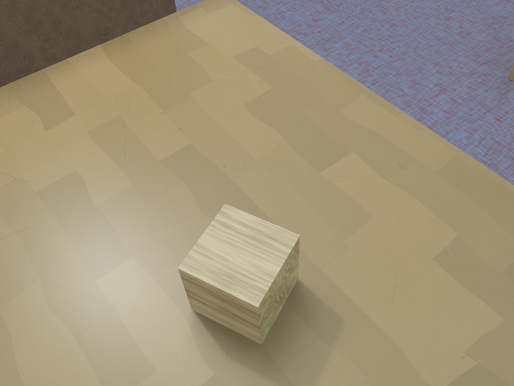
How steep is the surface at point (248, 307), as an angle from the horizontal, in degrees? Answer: 89
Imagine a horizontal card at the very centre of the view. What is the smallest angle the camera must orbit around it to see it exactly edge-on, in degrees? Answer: 51
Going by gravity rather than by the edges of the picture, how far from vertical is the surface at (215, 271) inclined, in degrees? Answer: 90
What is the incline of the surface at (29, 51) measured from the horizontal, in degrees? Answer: 90
